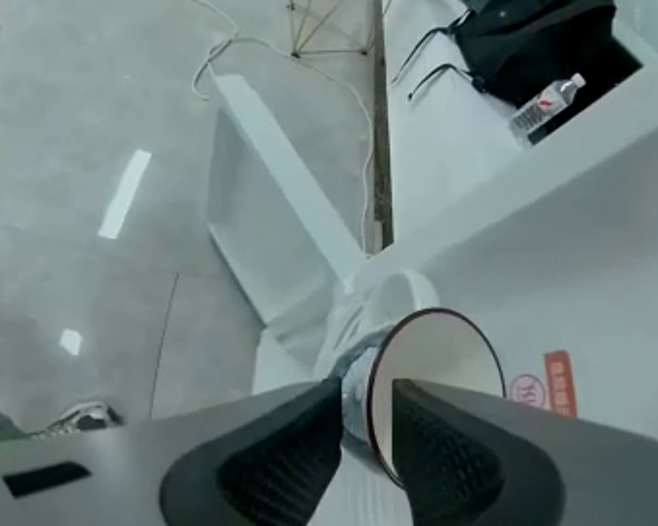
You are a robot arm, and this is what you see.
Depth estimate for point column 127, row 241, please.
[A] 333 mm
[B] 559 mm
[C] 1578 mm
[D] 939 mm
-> B
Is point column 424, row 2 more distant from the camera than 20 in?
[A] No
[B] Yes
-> B
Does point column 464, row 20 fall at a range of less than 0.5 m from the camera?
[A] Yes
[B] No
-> B
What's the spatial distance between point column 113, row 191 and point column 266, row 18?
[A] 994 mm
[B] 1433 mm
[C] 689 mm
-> A
